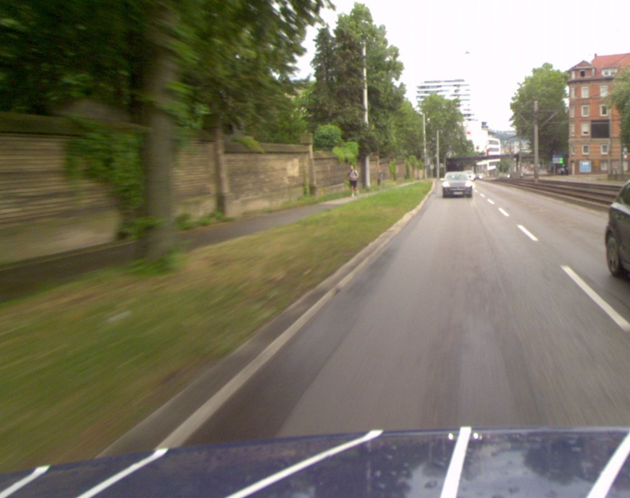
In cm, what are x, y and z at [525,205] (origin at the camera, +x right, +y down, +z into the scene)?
(932, -177, 2111)

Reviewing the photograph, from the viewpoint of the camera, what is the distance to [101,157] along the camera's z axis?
1154 cm

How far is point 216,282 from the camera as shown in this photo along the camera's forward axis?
7.55 meters

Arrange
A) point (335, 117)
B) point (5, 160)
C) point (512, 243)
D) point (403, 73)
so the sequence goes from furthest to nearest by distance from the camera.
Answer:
point (403, 73)
point (335, 117)
point (512, 243)
point (5, 160)

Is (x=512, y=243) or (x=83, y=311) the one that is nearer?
(x=83, y=311)

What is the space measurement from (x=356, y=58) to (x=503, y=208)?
18.3 metres

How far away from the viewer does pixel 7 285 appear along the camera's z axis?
9.06m

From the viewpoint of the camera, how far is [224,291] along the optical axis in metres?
7.08

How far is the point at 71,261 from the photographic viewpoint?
35.2ft

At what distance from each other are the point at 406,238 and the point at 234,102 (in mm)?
6884

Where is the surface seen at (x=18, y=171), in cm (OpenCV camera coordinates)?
(-464, -139, 1015)

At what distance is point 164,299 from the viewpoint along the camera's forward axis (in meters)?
6.93

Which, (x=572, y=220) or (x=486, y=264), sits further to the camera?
(x=572, y=220)

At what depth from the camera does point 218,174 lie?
16.2 metres

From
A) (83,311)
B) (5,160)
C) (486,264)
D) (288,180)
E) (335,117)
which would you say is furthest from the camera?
(335,117)

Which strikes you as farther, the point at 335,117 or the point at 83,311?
the point at 335,117

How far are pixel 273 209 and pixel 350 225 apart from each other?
678 centimetres

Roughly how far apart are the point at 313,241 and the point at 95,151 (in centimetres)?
446

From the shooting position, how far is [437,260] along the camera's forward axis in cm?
926

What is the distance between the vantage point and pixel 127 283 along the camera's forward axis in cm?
737

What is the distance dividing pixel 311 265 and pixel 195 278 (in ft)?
5.29

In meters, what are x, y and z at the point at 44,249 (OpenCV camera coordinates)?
(-4.42, -0.10, 10.75)

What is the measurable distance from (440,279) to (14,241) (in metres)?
7.02
